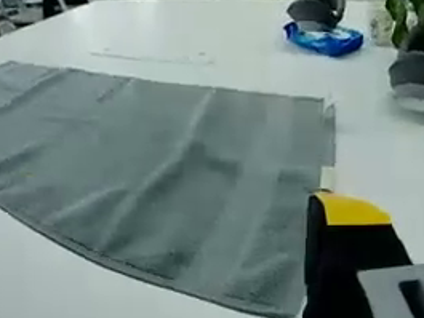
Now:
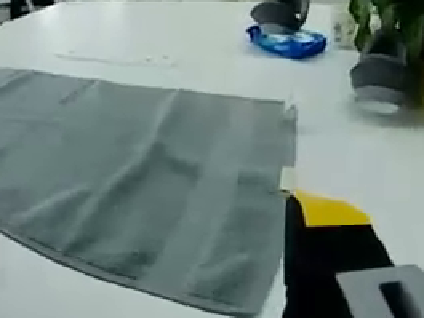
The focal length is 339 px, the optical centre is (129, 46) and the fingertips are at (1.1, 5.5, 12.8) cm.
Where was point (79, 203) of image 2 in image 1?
[116, 202]
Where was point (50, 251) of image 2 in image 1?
[87, 251]
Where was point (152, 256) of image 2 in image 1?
[189, 256]
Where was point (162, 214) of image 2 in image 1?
[200, 213]
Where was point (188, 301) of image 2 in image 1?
[224, 302]
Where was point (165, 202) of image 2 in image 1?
[203, 201]
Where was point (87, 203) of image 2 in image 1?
[124, 202]
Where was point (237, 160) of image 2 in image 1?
[276, 159]
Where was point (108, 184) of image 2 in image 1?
[145, 183]
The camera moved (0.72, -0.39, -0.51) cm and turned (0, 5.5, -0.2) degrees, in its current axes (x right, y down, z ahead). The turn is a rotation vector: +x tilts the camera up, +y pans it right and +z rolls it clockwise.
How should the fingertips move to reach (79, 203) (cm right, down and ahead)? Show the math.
Match in image 1: (116, 202)
Lens distortion: too large to triangulate
Depth by eye ≈ 30.7 cm
Right of the camera ≈ -5.0 cm
Down from the camera ≈ 15.6 cm
Offset = (right, down, depth) − fingertips = (-5.0, 15.6, 30.7) − (1.1, 5.5, 12.8) = (-6.1, 10.1, 17.9) cm
Between the fingers? no
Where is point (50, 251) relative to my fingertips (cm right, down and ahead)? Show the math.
Match in image 1: (87, 251)
Lens distortion: too large to triangulate
Depth by eye ≈ 24.8 cm
Right of the camera ≈ -6.9 cm
Down from the camera ≈ 17.8 cm
Offset = (right, down, depth) − fingertips = (-6.9, 17.8, 24.8) − (1.1, 5.5, 12.8) = (-8.0, 12.3, 12.0) cm
Between the fingers? no
